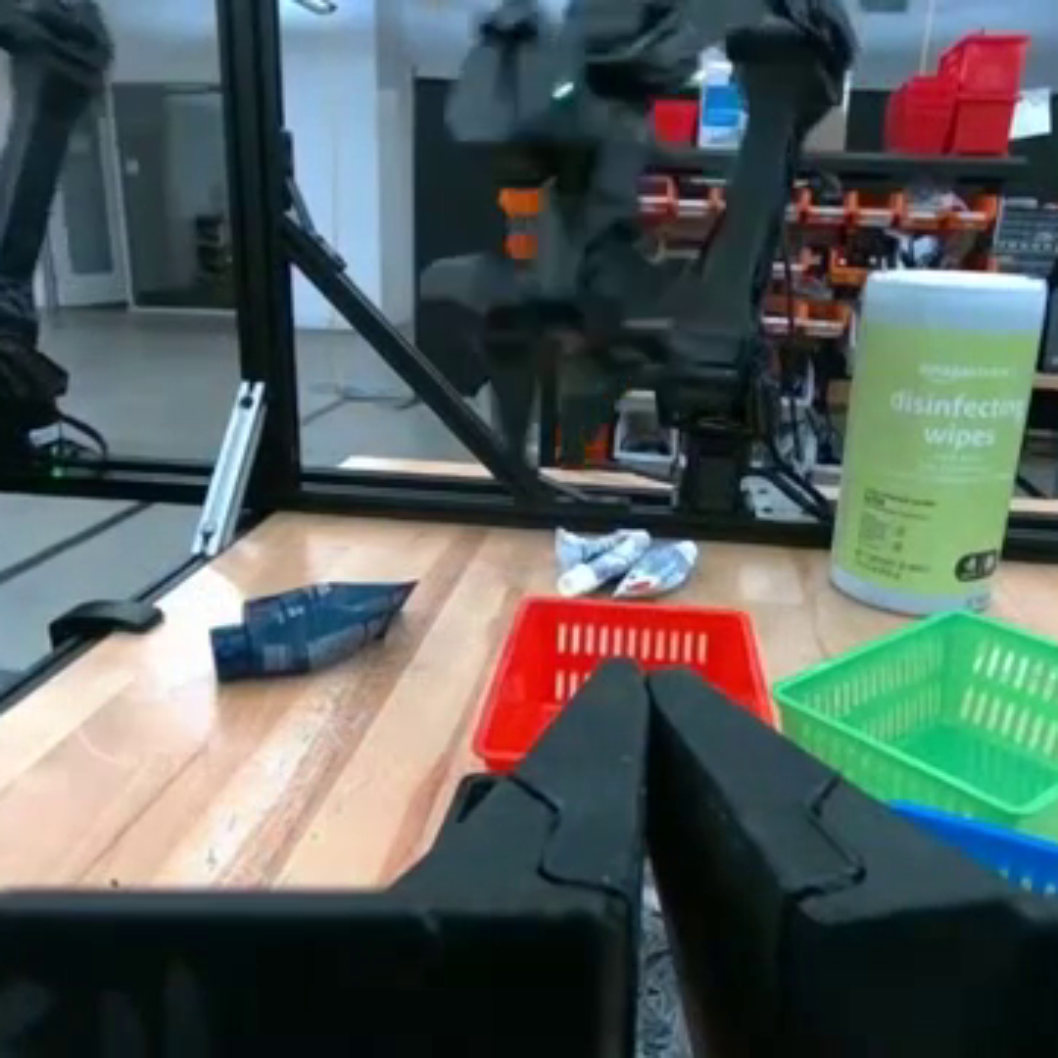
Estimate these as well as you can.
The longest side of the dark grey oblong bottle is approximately 10.6 cm.
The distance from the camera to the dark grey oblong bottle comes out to 54.2 cm.
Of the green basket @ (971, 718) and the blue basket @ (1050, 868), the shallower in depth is the blue basket.
